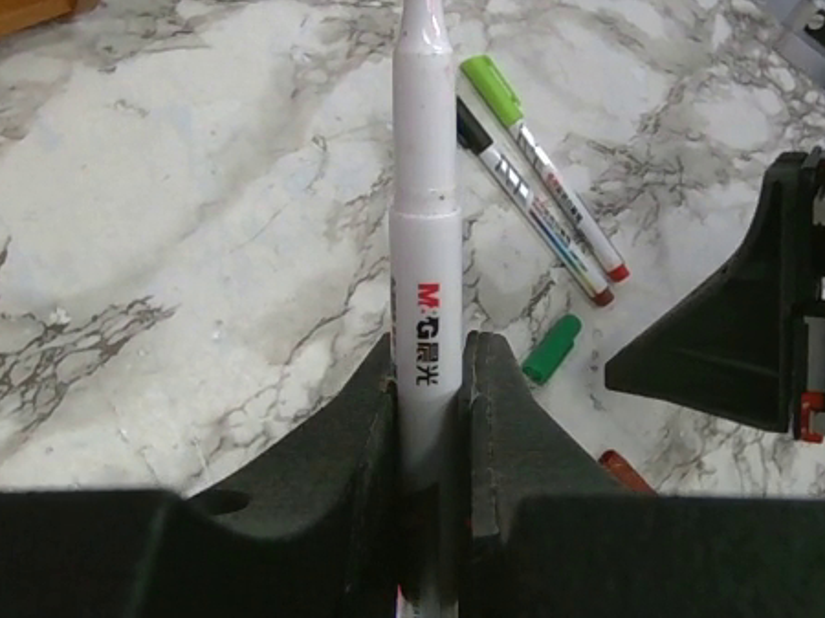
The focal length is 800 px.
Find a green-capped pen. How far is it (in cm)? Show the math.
Pixel: (479, 68)
Endpoints: (471, 58), (626, 276)
Span in the image = sqrt((626 - 471)^2 + (276 - 58)^2) = 267 px
Physical span ≈ 14.0 cm
Depth = focal length * physical span / span in the image = 800 * 14.0 / 267 = 41.9 cm
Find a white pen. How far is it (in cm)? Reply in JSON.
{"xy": [424, 206], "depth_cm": 10.4}
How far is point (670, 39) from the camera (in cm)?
54.9
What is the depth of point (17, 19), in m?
0.276
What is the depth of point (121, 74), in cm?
31.2
